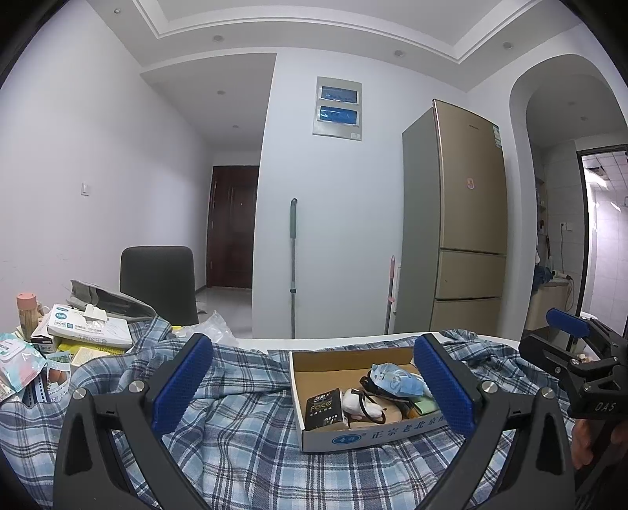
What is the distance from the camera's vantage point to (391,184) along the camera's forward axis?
4.838 ft

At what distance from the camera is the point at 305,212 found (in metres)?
1.443

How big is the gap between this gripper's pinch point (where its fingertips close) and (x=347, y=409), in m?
0.163

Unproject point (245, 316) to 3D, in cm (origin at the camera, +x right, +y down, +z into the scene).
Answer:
(-83.6, 63.1, 281.7)

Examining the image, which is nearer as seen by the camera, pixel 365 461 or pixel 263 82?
pixel 365 461

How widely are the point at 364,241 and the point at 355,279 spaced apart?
0.808ft

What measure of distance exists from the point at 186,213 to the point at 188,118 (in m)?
1.308

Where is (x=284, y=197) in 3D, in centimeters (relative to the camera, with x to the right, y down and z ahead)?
(-17.8, -41.1, 142.2)

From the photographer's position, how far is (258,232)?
1426mm

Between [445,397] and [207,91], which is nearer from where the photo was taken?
[445,397]

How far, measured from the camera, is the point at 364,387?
13.14 inches

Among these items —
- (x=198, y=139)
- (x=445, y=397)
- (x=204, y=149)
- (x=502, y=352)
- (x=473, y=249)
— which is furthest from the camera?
(x=204, y=149)

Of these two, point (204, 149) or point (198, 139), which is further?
point (204, 149)

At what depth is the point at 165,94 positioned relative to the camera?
1678 millimetres

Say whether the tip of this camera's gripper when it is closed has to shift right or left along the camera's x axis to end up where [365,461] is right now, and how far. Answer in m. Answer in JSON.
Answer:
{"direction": "right", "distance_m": 0.055}

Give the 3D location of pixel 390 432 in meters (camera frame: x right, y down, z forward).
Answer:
(0.084, 0.184, 0.208)

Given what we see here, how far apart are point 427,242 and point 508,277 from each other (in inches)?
28.00

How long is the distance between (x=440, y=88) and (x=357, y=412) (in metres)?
2.302

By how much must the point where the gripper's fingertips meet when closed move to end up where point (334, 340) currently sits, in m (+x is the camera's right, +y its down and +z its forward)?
(0.049, 0.140, 0.407)

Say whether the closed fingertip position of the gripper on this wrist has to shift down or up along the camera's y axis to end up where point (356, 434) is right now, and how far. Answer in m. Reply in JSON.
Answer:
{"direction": "down", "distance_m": 0.139}

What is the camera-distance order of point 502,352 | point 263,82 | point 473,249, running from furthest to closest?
point 263,82 > point 473,249 > point 502,352

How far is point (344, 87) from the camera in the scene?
1366 mm

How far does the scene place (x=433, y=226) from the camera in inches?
43.70

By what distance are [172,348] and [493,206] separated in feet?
4.817

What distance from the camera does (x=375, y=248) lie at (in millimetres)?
1505

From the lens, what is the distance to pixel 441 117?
3.148ft

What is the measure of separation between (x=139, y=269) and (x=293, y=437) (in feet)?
3.021
